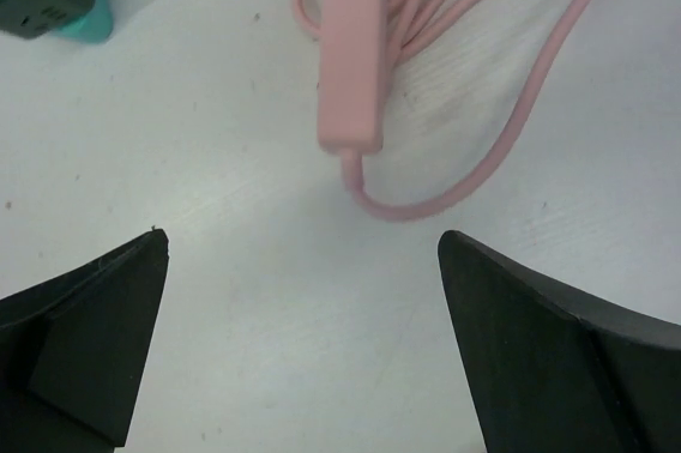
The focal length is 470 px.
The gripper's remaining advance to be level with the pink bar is ten centimetres.
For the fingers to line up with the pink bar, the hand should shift two centimetres right.
